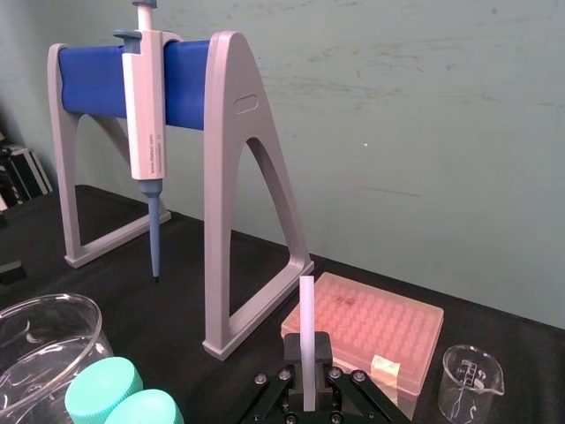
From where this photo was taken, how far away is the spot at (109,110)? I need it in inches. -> Roughly 14.4 inches from the viewpoint.
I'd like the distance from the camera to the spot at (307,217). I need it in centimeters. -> It's 80.7 centimeters away.
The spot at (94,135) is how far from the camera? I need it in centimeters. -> Maybe 113.5 centimeters.
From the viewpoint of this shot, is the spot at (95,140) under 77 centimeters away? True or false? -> False
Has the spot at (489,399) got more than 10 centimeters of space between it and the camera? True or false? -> True
